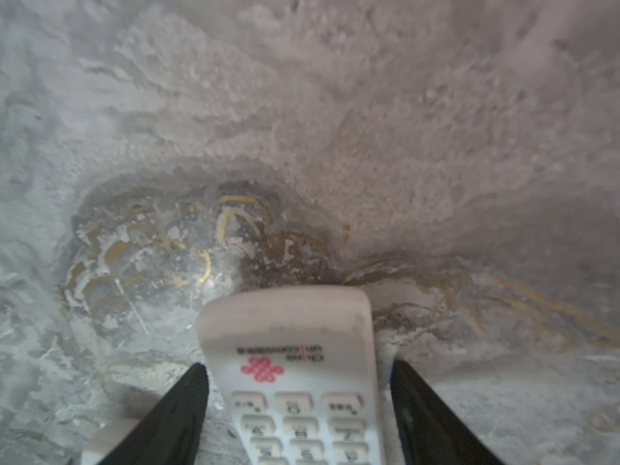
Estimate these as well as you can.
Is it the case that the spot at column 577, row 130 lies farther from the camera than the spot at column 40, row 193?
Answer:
No.
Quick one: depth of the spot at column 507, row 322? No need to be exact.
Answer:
8 cm.
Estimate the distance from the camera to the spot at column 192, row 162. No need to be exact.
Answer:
8 cm.
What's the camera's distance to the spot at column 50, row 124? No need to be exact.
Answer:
8 cm.
